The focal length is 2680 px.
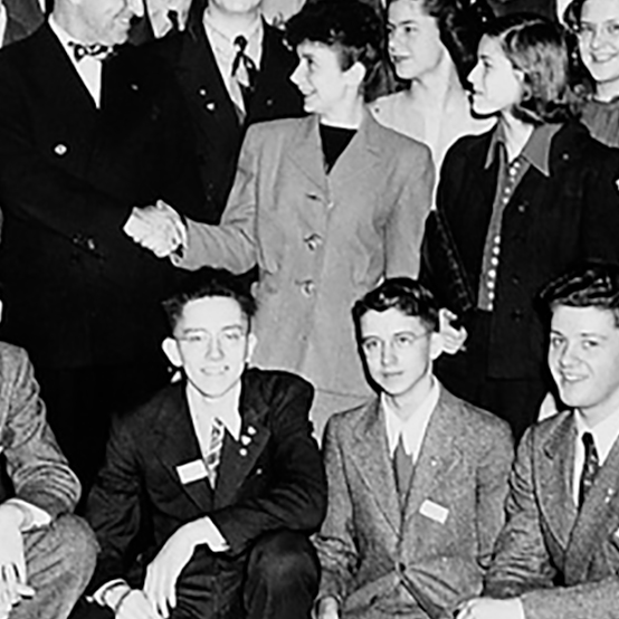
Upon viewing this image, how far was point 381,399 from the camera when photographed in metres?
5.14

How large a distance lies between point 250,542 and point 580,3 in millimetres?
1323

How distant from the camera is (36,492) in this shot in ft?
16.8

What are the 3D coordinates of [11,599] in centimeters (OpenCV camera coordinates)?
(-56, 54, 500)

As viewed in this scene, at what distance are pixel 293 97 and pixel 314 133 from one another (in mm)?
197

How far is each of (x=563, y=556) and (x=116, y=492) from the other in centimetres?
87

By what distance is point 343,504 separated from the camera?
5143mm

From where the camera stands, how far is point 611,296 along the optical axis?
193 inches

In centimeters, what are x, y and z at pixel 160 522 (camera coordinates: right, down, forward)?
(-29, 41, 519)

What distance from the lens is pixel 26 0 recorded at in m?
5.81

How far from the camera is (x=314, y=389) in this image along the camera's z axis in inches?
210

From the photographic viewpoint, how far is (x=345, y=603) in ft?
16.7

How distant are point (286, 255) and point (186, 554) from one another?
675 millimetres

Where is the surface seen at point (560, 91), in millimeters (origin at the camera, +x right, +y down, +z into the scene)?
(491, -427, 5259)

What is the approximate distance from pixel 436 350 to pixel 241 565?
57cm

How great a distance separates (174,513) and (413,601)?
49 cm

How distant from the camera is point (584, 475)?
4.93 meters

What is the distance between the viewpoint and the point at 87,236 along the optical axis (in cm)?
528
